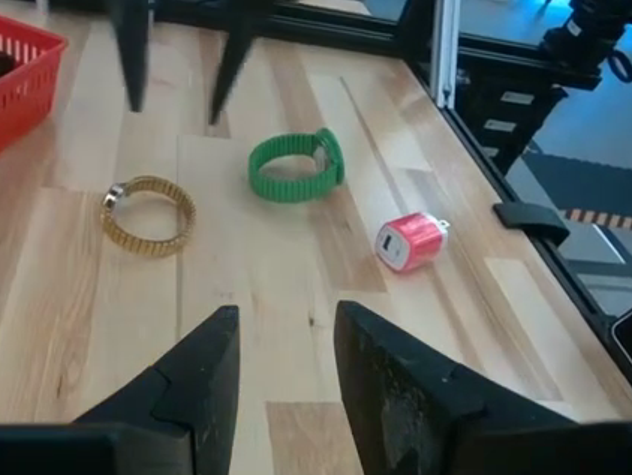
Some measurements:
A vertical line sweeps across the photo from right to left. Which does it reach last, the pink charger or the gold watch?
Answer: the gold watch
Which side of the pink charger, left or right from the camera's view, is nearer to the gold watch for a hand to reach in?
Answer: left
